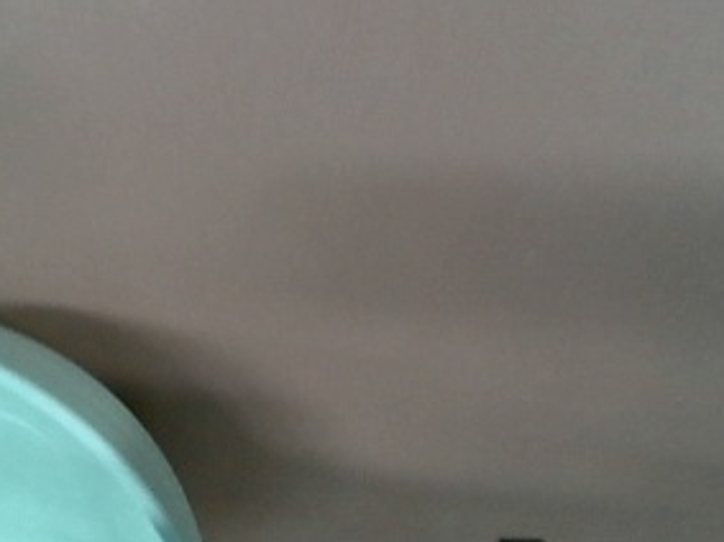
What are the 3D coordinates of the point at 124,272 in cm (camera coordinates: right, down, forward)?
(-5.3, 0.0, 21.8)

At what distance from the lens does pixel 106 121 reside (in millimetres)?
209

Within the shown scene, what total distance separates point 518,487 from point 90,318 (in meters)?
0.10

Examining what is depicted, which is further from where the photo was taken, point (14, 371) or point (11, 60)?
point (11, 60)

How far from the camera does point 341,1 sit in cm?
20.1

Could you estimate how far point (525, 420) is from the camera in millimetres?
226

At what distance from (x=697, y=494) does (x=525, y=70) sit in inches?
4.04

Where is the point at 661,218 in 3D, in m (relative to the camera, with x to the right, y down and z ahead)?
(0.062, -0.011, 0.212)

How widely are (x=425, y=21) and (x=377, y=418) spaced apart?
8.8 cm

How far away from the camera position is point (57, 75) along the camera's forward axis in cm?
20.6

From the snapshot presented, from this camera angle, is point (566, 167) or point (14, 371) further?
point (566, 167)

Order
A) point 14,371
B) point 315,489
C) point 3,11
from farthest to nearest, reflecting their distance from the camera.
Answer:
point 315,489 > point 3,11 > point 14,371

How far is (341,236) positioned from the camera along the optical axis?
215mm

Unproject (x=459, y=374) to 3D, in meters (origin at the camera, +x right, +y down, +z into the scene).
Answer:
(0.021, 0.022, 0.223)

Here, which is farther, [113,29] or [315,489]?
[315,489]

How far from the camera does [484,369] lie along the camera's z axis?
0.22 meters

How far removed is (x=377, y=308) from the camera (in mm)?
219

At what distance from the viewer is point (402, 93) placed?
206 millimetres

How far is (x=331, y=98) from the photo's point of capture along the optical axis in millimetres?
206

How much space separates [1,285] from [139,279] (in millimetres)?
32

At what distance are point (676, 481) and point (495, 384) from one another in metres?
0.05

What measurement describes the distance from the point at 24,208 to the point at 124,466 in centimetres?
7.0

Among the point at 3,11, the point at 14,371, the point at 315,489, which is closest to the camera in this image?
the point at 14,371
